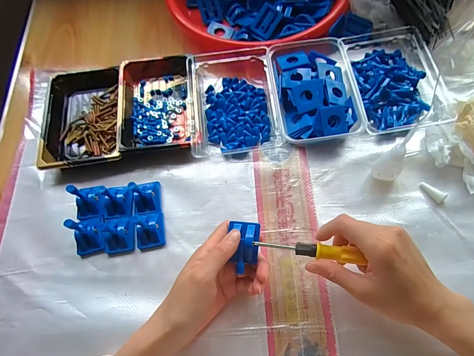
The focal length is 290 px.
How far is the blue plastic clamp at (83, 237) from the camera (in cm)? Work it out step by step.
Endpoints: (63, 224), (103, 224)
True size: about 4.8 cm
Apparent size = 103 - 63 = 40 px
Depth = focal length * true size / apparent size = 290 * 4.8 / 40 = 34.8 cm
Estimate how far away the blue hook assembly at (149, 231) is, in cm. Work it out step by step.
Endpoints: (147, 213), (153, 249)
True size: about 4.5 cm
Apparent size = sqrt((153 - 147)^2 + (249 - 213)^2) = 36 px
Depth = focal length * true size / apparent size = 290 * 4.5 / 36 = 36.2 cm
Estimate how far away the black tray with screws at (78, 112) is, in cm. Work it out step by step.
Endpoints: (78, 71), (78, 165)
True size: about 13.5 cm
Apparent size = 165 - 71 = 94 px
Depth = focal length * true size / apparent size = 290 * 13.5 / 94 = 41.6 cm
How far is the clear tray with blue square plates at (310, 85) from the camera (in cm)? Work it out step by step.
Endpoints: (306, 40), (323, 141)
True size: about 14.4 cm
Apparent size = sqrt((323 - 306)^2 + (141 - 40)^2) = 102 px
Depth = focal length * true size / apparent size = 290 * 14.4 / 102 = 40.9 cm
